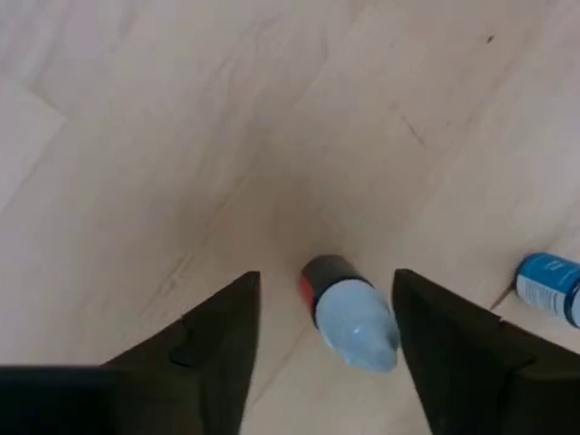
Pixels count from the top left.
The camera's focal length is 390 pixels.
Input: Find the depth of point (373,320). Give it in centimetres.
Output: 8.8 centimetres
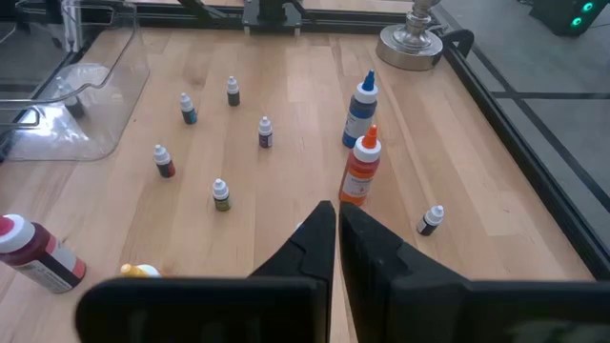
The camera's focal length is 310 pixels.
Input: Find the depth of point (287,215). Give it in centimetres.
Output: 37.4 centimetres
